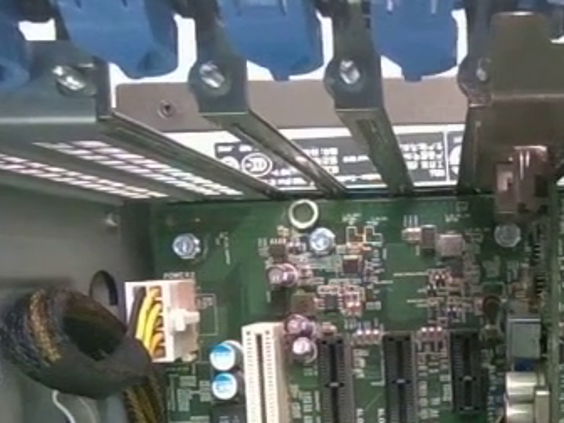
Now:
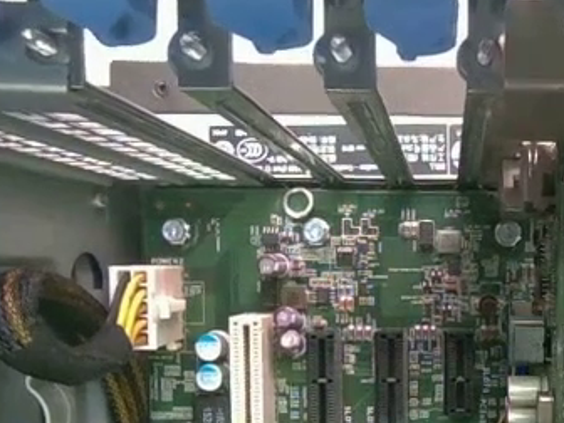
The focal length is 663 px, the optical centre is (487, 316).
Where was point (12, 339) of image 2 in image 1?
[41, 357]
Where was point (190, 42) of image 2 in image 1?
[209, 71]
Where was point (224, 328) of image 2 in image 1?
[237, 338]
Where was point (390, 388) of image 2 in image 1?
[400, 389]
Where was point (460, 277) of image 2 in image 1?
[463, 279]
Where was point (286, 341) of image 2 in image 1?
[297, 348]
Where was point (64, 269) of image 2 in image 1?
[82, 287]
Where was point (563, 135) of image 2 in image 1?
[555, 140]
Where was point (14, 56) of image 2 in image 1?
[46, 91]
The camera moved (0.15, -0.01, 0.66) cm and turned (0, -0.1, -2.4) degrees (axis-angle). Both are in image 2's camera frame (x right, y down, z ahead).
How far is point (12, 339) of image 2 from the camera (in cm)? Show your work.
In image 1: (41, 357)
Lens distortion: too large to triangulate
Depth: about 13.6 cm
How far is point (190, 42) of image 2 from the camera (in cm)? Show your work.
In image 1: (209, 71)
Lens distortion: small
Corrected for the turn = (209, 71) rotated by (0, 0.1, 2.4) degrees = (221, 60)
Parallax in x = 221 - 190 = 31 px
Pixels from centre = 221 - 487 = -266 px
Depth = (focal length * move right - pixels from centre * move ahead) / parallax = (663 * 0.15 - (-266) * 0.66) / 31 = (99.45 - (-175.56)) / 31 = 275.01 / 31 = 8.9 cm
